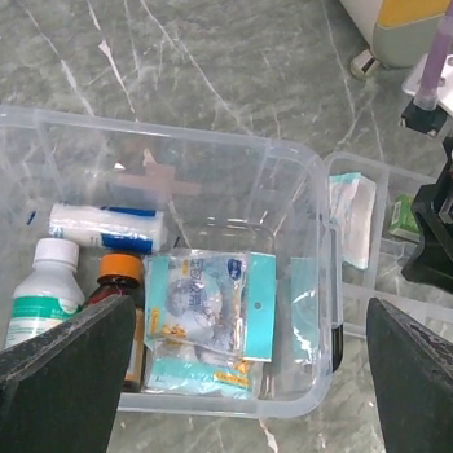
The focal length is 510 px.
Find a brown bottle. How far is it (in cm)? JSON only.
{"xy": [122, 271], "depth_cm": 35.4}
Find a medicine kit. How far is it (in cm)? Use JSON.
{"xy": [249, 297], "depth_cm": 36.3}
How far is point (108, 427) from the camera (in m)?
0.130
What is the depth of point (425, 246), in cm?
35.5
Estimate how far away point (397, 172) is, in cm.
47.3
